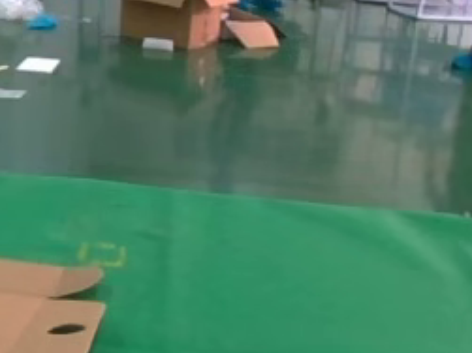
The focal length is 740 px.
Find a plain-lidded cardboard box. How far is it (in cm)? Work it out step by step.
Location: (175, 10)
Opposite edges: (122, 6), (222, 14)
Size in the image = √((222 − 122)² + (14 − 6)²) = 100 px
True size ≈ 57.5 cm
Distance from the camera = focal length × true size ÷ size in the image = 740 × 57.5 ÷ 100 = 425.5 cm
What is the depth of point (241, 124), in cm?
321.9
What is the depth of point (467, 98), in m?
3.71
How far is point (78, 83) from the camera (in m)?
3.56
